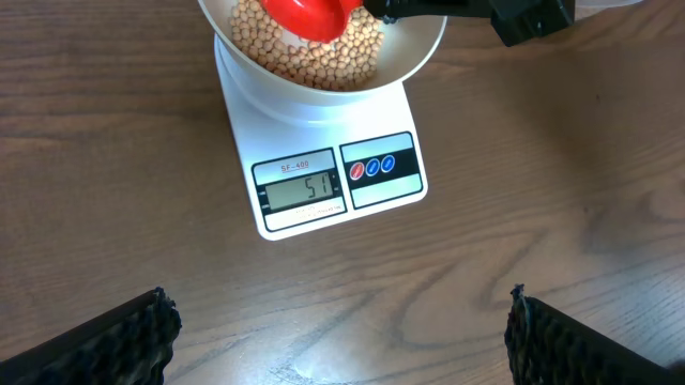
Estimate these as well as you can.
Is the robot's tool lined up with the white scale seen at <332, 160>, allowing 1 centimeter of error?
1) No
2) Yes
1

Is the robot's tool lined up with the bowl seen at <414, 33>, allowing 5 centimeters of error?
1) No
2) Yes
1

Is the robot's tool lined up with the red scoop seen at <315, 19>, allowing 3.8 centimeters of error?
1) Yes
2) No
2

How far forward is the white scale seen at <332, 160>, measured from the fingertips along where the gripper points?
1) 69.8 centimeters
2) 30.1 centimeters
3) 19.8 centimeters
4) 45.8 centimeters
3

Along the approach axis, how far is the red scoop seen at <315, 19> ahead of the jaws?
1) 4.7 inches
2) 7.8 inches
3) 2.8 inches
2

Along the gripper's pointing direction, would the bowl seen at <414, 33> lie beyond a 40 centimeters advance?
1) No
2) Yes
1

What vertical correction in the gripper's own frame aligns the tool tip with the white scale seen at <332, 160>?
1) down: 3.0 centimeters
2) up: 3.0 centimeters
1

